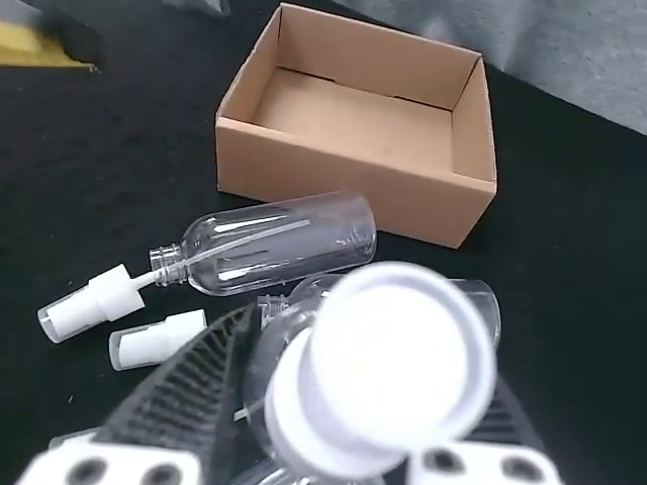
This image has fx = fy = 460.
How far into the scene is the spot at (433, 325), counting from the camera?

3.0in

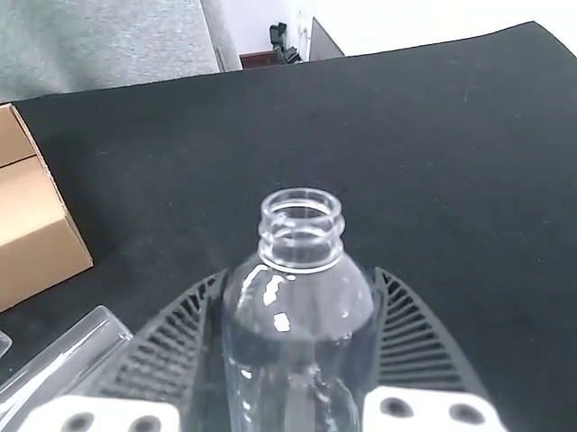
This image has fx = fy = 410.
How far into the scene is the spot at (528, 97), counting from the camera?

14.7in

